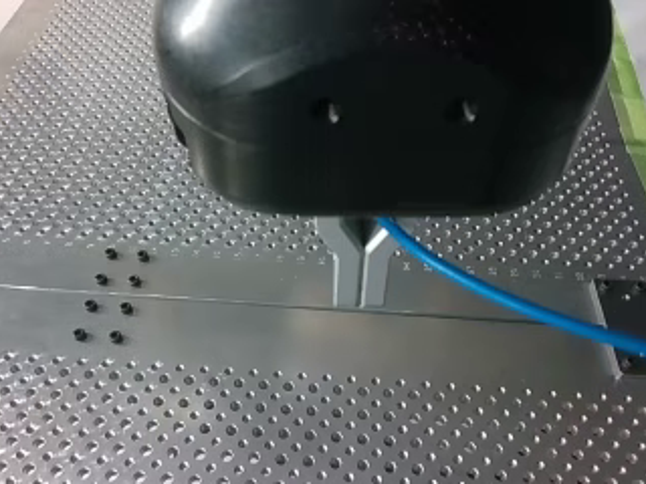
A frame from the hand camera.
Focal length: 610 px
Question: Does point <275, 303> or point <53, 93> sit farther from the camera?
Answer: Point <53, 93>.

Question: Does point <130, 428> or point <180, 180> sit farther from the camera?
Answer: Point <180, 180>.

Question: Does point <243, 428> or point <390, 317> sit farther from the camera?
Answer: Point <390, 317>.

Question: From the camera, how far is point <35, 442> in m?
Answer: Approx. 0.450 metres.

